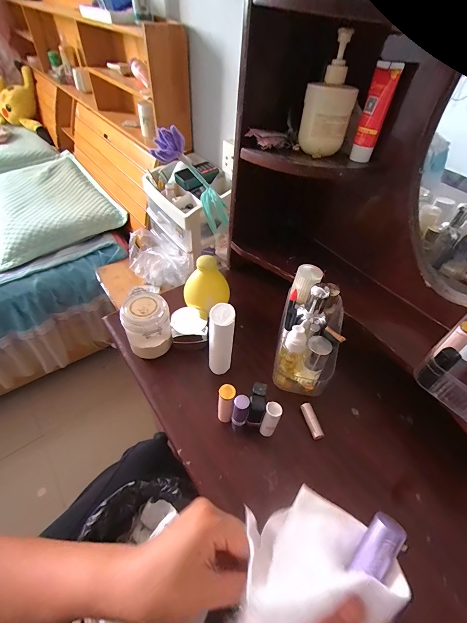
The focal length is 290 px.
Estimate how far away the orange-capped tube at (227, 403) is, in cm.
42.9
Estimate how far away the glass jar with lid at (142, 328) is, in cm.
49.9
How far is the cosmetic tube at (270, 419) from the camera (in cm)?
41.8
